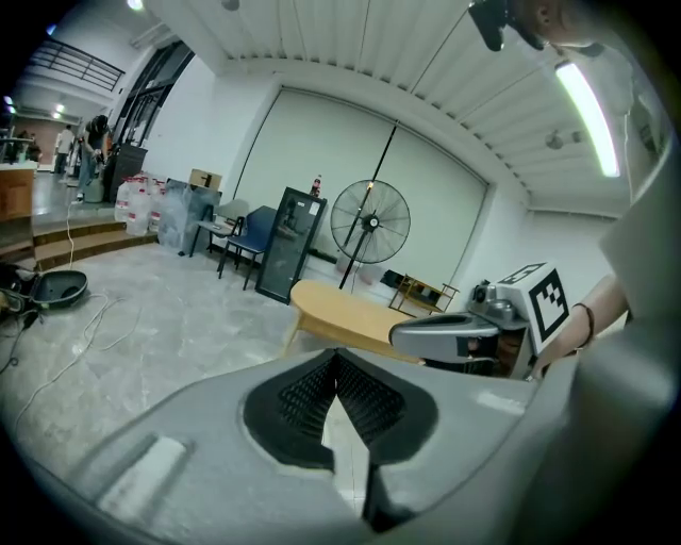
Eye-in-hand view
The surface at (397, 171) — depth? Reply in plain English.
Answer: The distance from the camera to the surface at (397, 171) is 1.90 meters.
What's the length of the vector from the surface at (403, 146) to the surface at (199, 303)? Reply in plain English.
Answer: The surface at (403, 146) and the surface at (199, 303) are 2.90 meters apart.
Which one is more distant from the lens: the surface at (403, 146) or the surface at (339, 319)? Reply in plain English.
Answer: Of the surface at (403, 146) and the surface at (339, 319), the more remote from the camera is the surface at (403, 146).
